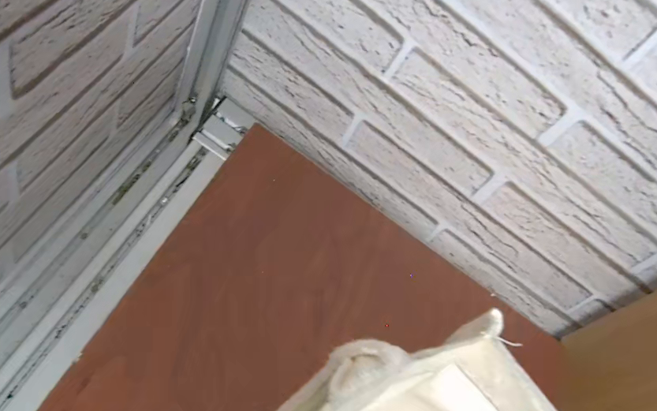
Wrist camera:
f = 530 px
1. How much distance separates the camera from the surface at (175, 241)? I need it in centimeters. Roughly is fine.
47
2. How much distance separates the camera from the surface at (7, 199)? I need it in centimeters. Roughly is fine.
36
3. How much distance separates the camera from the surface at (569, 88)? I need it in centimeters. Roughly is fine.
45
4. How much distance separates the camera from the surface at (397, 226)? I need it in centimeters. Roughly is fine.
59
